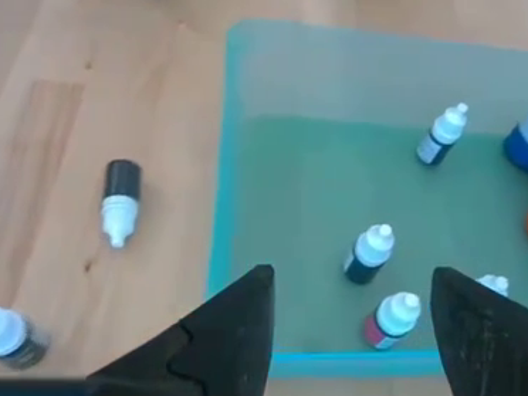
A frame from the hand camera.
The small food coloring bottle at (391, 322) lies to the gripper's right.
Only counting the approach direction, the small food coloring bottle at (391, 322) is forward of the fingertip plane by 8.6 cm.
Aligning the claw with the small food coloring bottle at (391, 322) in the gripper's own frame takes 2.6 cm right and 6.4 cm down.
